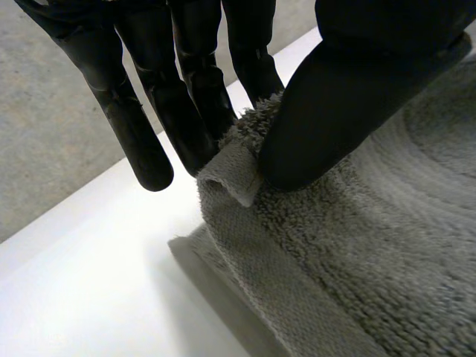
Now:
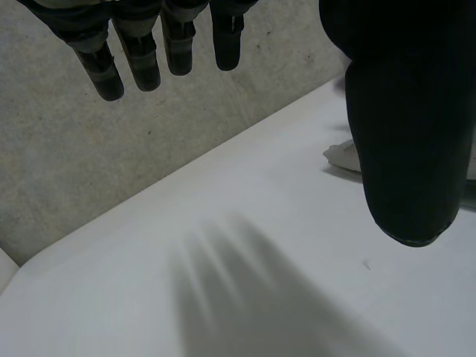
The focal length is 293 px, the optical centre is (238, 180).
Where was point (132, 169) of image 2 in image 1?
[78, 154]
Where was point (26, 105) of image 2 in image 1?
out of view
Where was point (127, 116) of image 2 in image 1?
[63, 90]
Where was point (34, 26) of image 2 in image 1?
out of view
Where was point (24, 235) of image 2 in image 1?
out of view
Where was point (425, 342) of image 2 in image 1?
out of view
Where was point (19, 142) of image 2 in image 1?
out of view
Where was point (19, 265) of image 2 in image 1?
out of view
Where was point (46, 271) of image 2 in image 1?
out of view
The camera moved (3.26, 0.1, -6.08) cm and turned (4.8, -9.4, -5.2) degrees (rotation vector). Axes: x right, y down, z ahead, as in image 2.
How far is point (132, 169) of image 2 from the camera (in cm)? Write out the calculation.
In image 1: (78, 154)
Lens distortion: small
With the camera's turn undone = (78, 154) rotated by (-4.8, 9.4, 5.2) degrees = (138, 168)
Disparity in x = 138 - 132 = 6 px, too small to triangulate
Estimated depth ~ 62.2 cm
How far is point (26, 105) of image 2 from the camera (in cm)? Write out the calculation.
In image 1: out of view, so can't triangulate
Estimated depth ~ 53.3 cm
